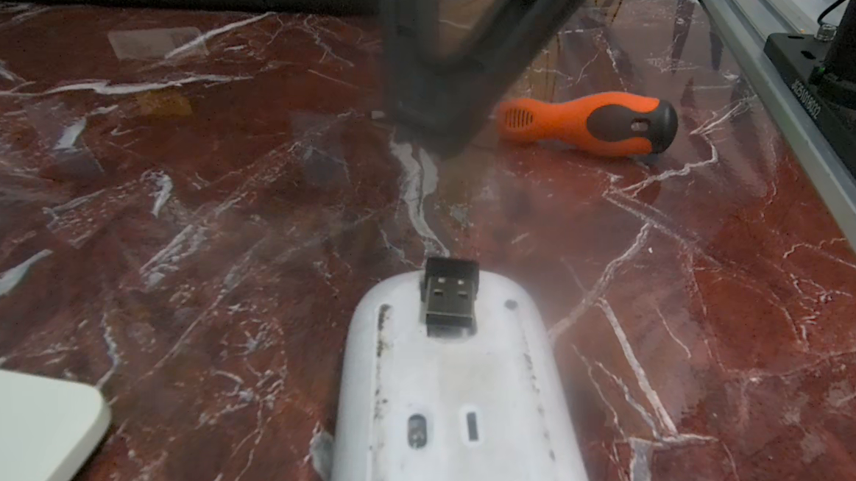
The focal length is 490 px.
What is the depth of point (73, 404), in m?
0.126
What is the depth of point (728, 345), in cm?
15.7
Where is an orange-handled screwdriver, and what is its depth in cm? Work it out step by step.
Position in the image: (614, 125)
Opposite edges: (497, 124), (677, 124)
Apparent size = 677 - 497 = 180 px
Actual size ~ 8.4 cm
Depth = focal length * actual size / apparent size = 490 * 8.4 / 180 = 22.9 cm
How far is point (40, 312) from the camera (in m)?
0.165
